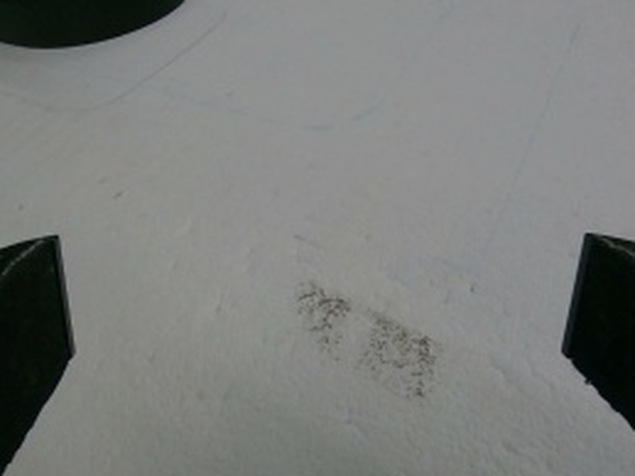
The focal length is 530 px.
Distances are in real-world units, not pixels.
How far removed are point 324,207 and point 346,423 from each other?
0.296 ft

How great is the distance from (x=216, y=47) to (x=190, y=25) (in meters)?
0.041

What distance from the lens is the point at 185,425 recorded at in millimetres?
155

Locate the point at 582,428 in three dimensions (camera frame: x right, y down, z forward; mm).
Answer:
(72, 52, 154)

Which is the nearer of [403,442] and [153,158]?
[403,442]

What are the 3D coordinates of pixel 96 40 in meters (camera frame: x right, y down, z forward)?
(-0.142, -0.128, 0.329)

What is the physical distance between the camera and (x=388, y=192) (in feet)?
0.728

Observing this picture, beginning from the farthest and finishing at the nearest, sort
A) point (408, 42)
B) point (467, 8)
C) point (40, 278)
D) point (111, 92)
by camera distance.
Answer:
point (467, 8) → point (408, 42) → point (111, 92) → point (40, 278)

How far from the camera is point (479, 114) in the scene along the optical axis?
25.7 cm

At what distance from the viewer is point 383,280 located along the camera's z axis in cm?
19.1

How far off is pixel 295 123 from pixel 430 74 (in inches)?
3.09

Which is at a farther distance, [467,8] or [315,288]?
[467,8]

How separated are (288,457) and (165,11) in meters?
0.309

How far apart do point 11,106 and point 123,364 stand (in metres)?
0.193

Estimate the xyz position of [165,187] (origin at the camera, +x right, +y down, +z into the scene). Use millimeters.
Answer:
(-67, -22, 229)

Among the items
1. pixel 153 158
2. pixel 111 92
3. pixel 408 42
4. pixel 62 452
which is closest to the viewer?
pixel 62 452

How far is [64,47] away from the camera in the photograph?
12.90 inches

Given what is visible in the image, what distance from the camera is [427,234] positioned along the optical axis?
0.674 ft

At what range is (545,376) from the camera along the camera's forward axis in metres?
0.165

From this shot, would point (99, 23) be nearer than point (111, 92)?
No

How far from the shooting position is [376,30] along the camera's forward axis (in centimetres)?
32.0

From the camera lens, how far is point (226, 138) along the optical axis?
0.252 metres
